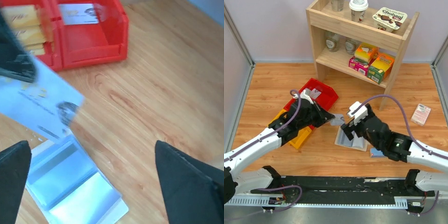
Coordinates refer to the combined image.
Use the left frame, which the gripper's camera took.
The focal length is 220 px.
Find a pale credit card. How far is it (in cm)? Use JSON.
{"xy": [31, 102], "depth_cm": 18.1}
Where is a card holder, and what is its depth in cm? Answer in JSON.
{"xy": [74, 196], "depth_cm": 31.3}
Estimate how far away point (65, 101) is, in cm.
20.2
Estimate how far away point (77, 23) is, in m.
0.439
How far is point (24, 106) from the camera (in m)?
0.177
